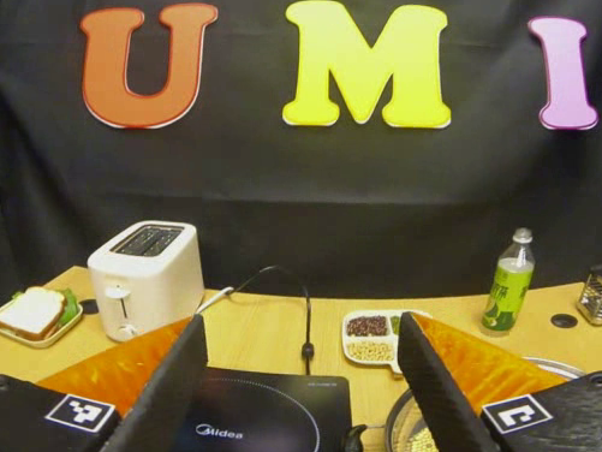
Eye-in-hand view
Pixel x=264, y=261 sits 31 in from the camera.
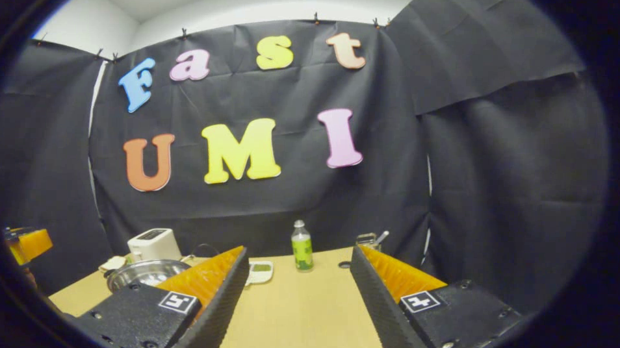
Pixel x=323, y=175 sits 38 in from the camera.
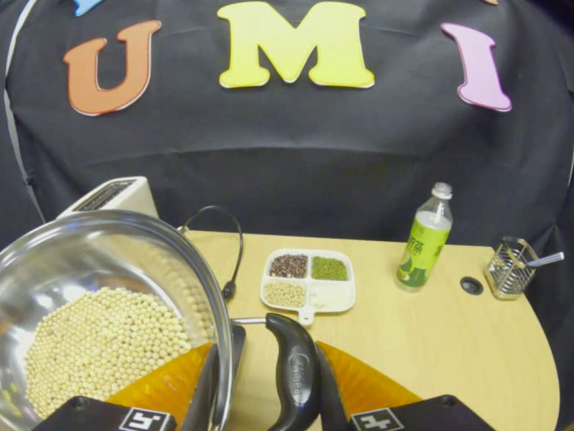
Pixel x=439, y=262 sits 20 in from the camera.
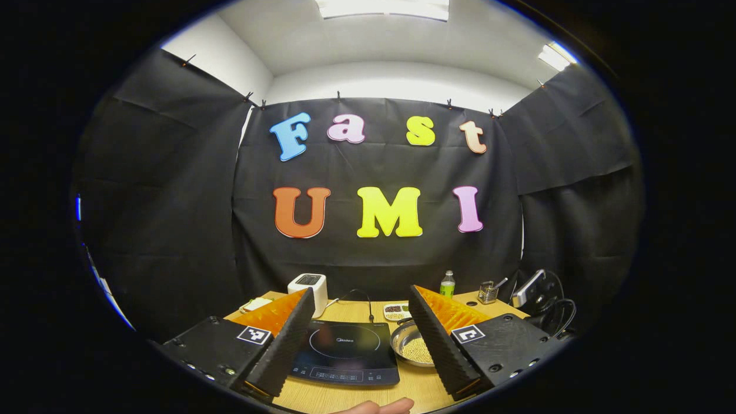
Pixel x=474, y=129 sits 41 in from the camera.
